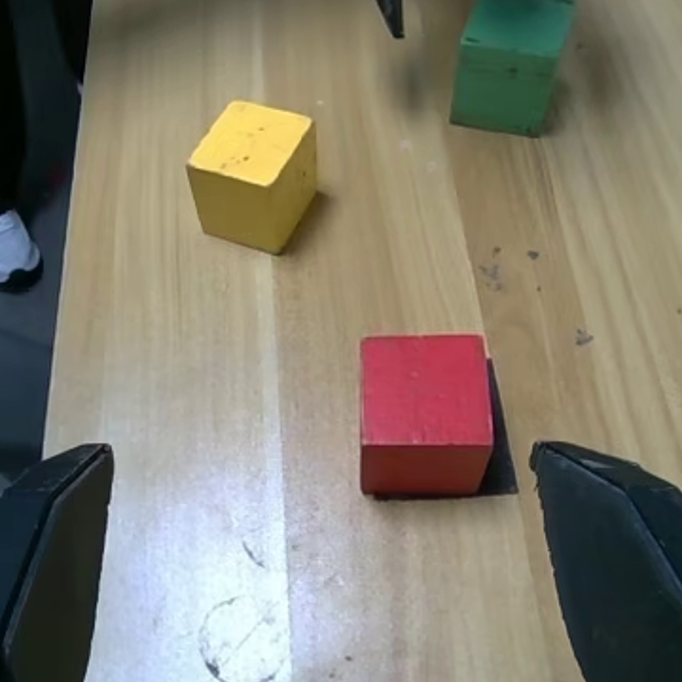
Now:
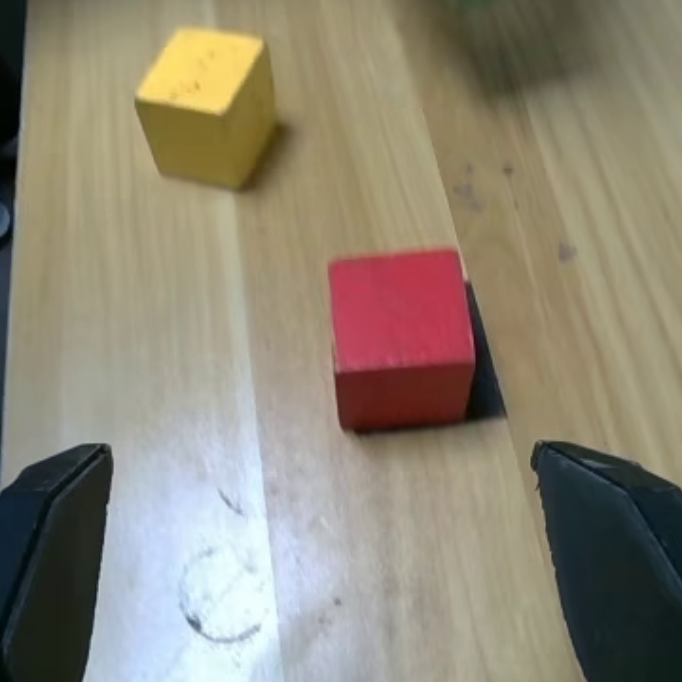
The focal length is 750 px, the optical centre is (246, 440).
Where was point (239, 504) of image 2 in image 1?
[261, 558]
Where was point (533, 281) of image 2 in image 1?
[550, 364]
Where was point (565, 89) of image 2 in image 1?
[592, 185]
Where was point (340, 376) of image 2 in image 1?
[365, 447]
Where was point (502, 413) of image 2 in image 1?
[514, 490]
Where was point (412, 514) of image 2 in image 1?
[423, 580]
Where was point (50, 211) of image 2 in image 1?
[97, 260]
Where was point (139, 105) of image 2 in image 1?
[189, 170]
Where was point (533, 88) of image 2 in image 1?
[562, 180]
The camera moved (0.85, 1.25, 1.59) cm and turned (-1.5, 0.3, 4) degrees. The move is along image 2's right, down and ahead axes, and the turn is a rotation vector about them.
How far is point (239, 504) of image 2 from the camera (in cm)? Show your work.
Same point in image 1: (261, 558)
Lens distortion: small
Without the rotation = (261, 558) rotated by (1.5, -0.3, -4) degrees = (265, 537)
Parallax in y = 537 - 504 = 33 px
Pixels from centre = 537 - 440 = 97 px
Depth = (focal length × move down - pixels from centre × move ahead) / parallax = (750 × 1.25 - 97 × 1.59) / 33 = (937.5 - 154.23) / 33 = 783.27 / 33 = 23.7 cm
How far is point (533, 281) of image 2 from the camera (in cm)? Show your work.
Same point in image 1: (550, 364)
Lens distortion: small
Without the rotation = (550, 364) rotated by (1.5, -0.3, -4) degrees = (540, 323)
Parallax in y = 323 - 281 = 42 px
Pixels from centre = 323 - 440 = -117 px
Depth = (focal length × move down - pixels from centre × move ahead) / parallax = (750 × 1.25 - (-117) × 1.59) / 42 = (937.5 - (-186.03)) / 42 = 1123.53 / 42 = 26.8 cm
